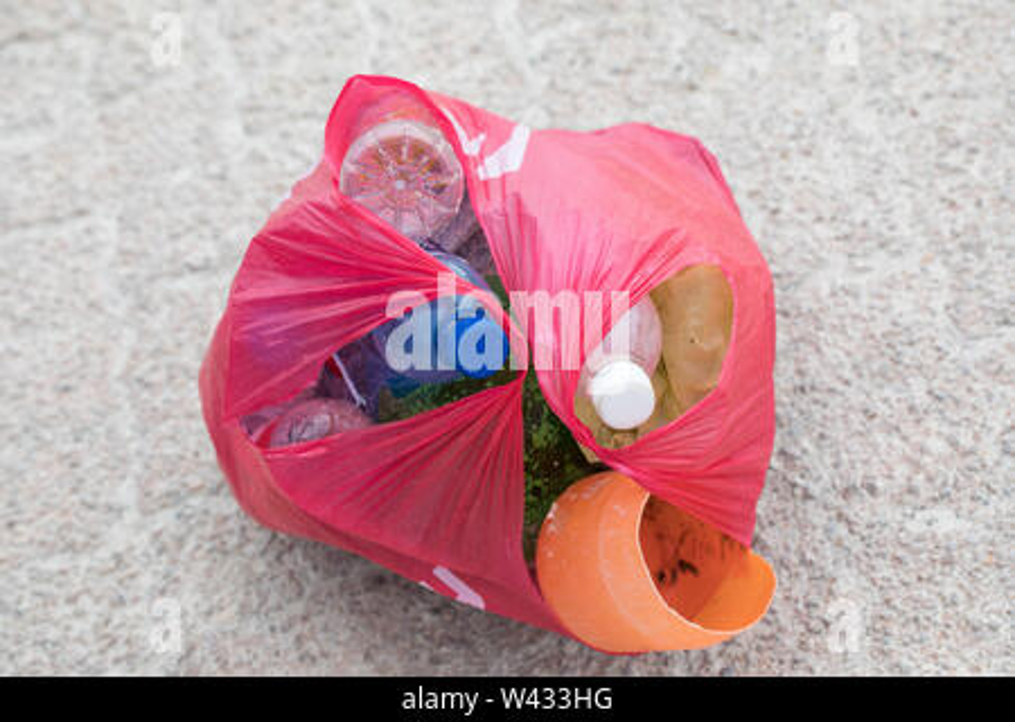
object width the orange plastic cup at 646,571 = 3 inches
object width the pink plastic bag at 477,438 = 11 inches
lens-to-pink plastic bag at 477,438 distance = 26 inches
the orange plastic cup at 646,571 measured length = 5 inches
